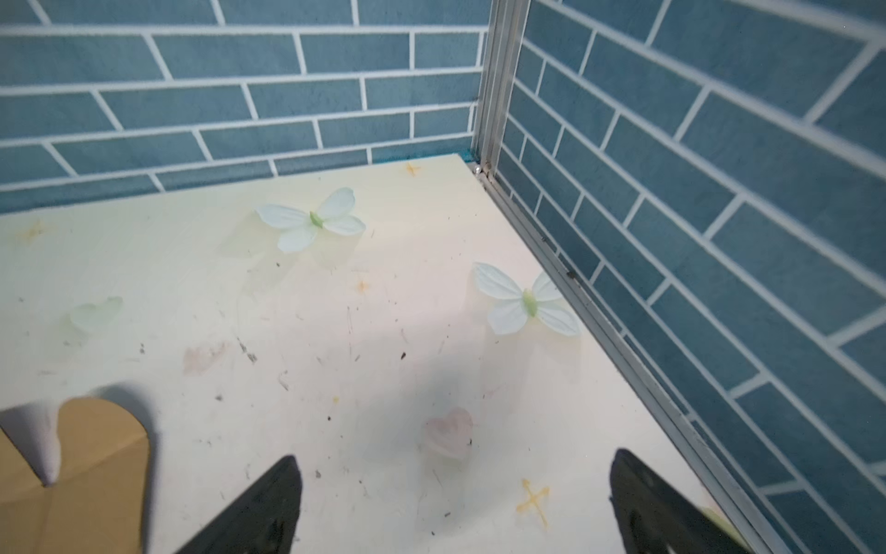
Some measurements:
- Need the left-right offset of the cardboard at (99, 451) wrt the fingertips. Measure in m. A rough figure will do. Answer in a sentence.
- To line the gripper up with the cardboard at (99, 451), it needs to move 0.22m left.
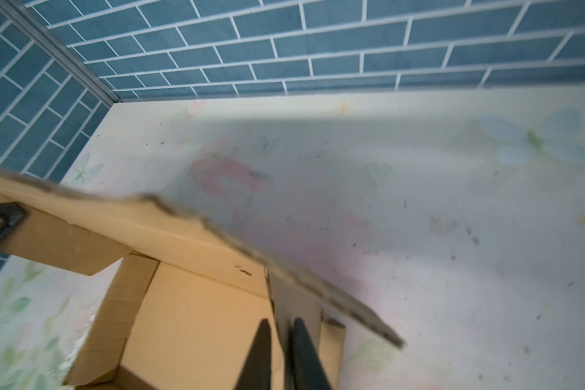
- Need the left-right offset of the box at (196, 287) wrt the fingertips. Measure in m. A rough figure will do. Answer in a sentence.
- To line the gripper up with the box at (196, 287), it needs to move 0.12m left.
